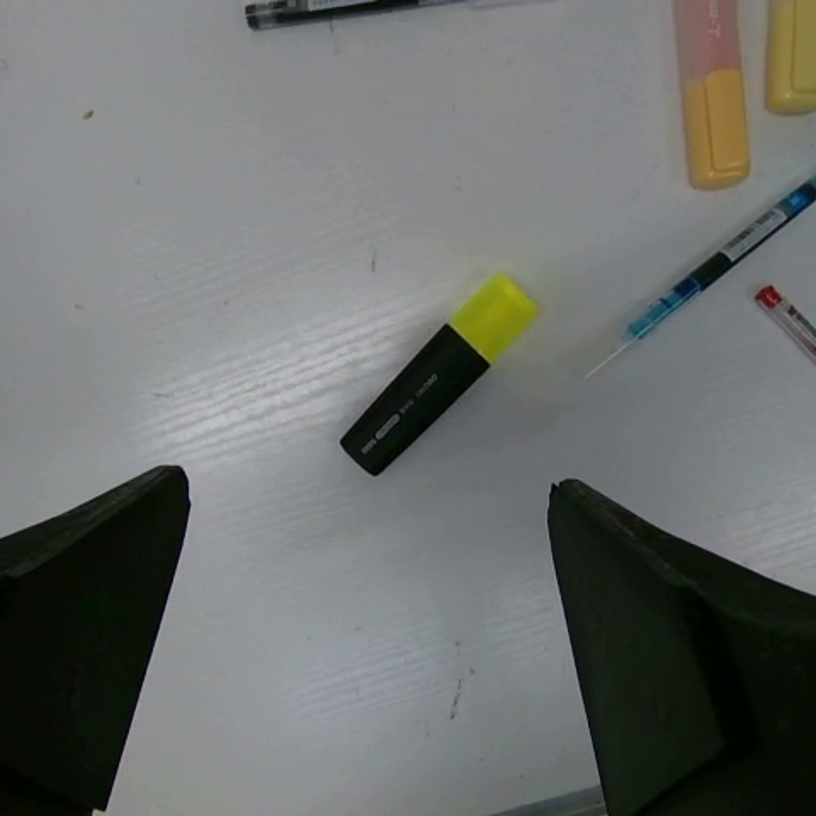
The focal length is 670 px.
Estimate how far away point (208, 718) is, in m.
0.331
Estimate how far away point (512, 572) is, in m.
0.315
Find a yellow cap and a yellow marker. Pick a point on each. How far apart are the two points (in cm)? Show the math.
Yellow cap: pixel (498, 313), depth ≈ 28.9 cm
Yellow marker: pixel (714, 85), depth ≈ 27.7 cm
Gap across the image ≈ 13.0 cm
Depth gap = 28.9 - 27.7 = 1.2 cm
Distance = √(gap across the image² + depth gap²) = √(13.0² + 1.2²) = 13.1 cm
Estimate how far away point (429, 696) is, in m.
0.324
